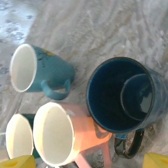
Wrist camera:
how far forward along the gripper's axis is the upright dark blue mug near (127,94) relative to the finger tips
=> Still 18.5 centimeters.
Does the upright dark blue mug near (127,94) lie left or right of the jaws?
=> I'm going with right.
